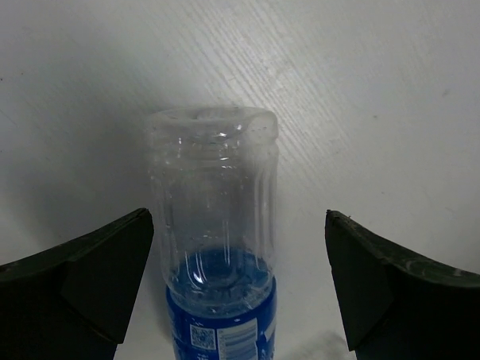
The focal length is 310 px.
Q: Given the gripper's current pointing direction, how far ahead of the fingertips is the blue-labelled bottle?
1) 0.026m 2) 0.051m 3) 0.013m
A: 2)
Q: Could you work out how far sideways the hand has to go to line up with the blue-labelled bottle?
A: Left 0.015m
